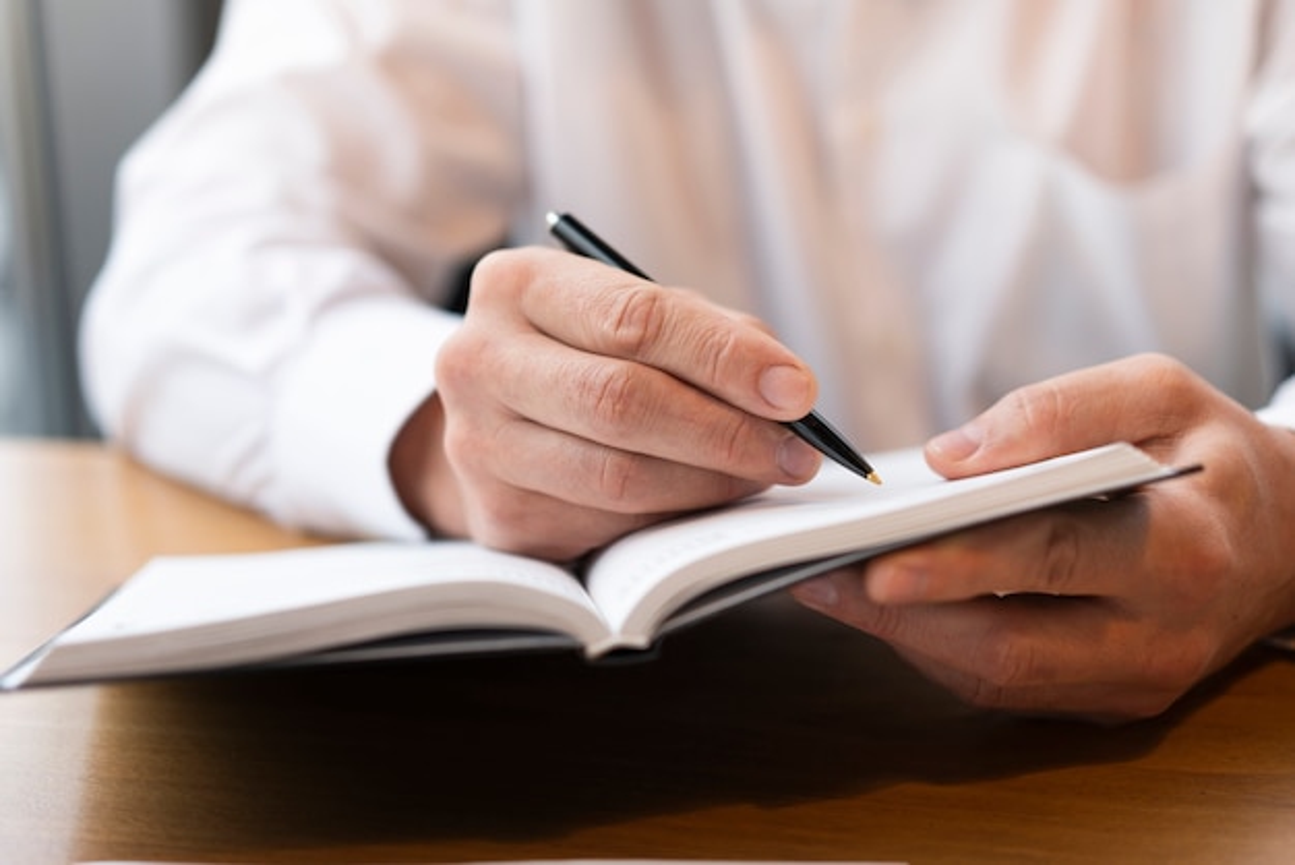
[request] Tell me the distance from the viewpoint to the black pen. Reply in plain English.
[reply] The black pen sits about 64.7 centimetres away.
